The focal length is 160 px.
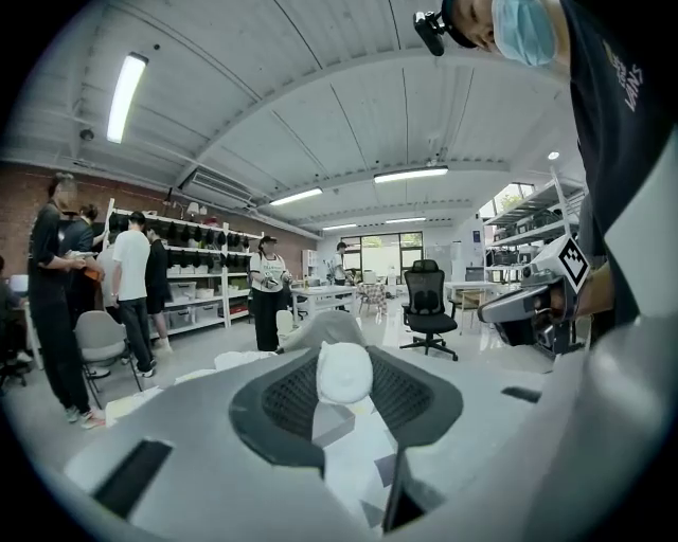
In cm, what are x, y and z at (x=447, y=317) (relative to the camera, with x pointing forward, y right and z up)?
(164.7, 126.6, -56.1)

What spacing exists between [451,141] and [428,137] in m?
0.406

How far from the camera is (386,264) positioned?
5480 millimetres

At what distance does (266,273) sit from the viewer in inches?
72.46

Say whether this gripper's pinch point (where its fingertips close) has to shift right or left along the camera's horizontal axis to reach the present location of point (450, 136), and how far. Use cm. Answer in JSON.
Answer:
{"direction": "right", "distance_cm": 159.6}

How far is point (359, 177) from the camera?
2.819 metres

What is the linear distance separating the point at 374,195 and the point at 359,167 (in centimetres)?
127.3

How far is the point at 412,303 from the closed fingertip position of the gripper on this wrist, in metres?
2.120

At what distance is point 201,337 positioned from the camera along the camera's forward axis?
2.014 metres

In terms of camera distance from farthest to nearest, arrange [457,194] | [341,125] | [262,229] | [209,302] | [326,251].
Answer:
[326,251], [262,229], [457,194], [209,302], [341,125]

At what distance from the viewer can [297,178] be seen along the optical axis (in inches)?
116.47

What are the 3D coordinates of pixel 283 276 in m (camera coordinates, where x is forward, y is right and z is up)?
(1.972, -0.725, -0.091)

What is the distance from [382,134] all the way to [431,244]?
452.0 cm

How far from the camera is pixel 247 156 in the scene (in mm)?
2084

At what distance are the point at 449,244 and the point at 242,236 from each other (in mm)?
6423

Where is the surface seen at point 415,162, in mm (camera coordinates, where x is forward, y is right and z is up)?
(2416, 1360, 1939)

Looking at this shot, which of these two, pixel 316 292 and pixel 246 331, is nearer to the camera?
pixel 316 292

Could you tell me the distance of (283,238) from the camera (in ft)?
16.593

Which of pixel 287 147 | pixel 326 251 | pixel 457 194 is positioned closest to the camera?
pixel 287 147

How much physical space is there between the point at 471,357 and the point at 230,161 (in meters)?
4.527

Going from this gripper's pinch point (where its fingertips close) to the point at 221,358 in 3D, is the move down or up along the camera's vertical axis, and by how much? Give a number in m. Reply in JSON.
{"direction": "down", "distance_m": 0.252}

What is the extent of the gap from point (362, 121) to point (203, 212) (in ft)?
9.761

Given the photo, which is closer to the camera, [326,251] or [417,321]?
[417,321]

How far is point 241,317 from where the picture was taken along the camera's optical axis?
3.306 meters

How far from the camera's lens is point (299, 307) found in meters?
2.190

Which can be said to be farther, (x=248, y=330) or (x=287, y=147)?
(x=248, y=330)

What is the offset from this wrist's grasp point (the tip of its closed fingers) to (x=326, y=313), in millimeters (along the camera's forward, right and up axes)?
(857, -91, -221)
